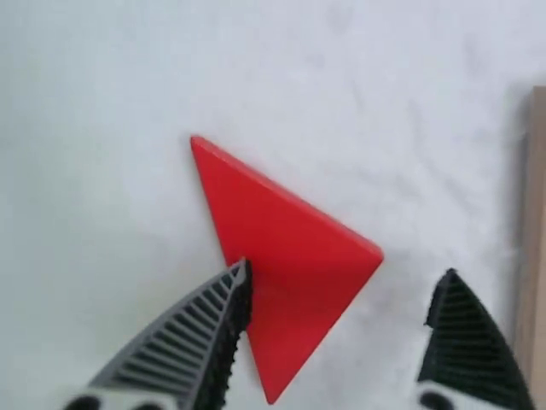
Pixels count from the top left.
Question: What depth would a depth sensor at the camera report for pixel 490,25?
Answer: 11.1 cm

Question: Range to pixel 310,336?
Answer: 13.0 cm

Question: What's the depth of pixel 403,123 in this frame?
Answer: 11.9 cm

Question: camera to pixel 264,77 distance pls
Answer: 11.7 cm

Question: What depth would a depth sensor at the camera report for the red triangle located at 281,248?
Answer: 12.1 cm

